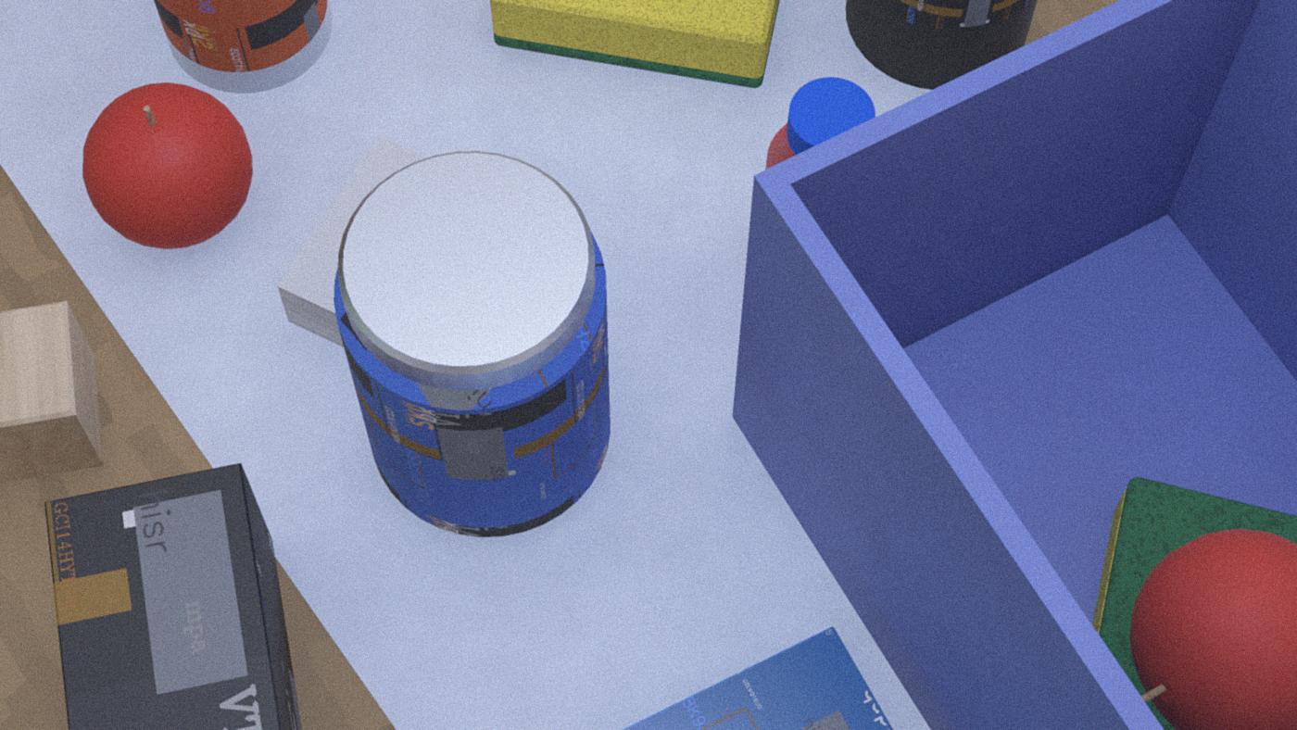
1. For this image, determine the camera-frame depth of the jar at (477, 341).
26.0 inches
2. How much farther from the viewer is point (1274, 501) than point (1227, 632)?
5.0 inches
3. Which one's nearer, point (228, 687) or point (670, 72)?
Point (228, 687)
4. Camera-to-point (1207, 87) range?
29.4 inches
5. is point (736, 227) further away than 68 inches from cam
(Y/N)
N
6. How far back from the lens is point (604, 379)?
28.7 inches
